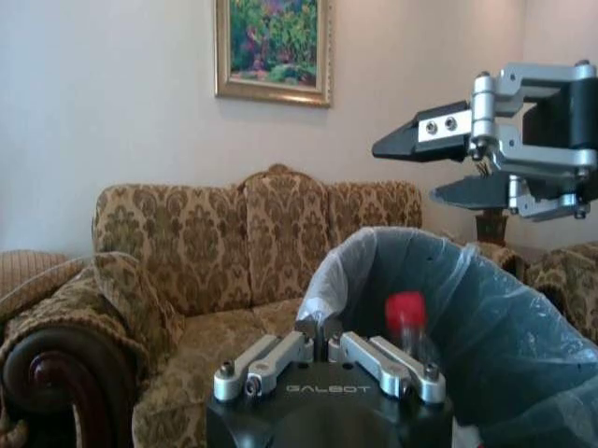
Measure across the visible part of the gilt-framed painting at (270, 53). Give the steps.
True size: about 79.2 cm
Opposite edges: (215, 53), (330, 53)
Size in pixels = 330 - 215 = 115 px
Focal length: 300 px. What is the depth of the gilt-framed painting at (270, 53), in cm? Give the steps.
Depth = focal length * true size / size in pixels = 300 * 79.2 / 115 = 206.6 cm
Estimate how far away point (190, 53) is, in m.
1.821
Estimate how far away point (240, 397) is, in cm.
15.7
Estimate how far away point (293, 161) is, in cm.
213.2
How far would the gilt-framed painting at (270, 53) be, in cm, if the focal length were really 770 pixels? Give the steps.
Depth = focal length * true size / size in pixels = 770 * 79.2 / 115 = 530.3 cm
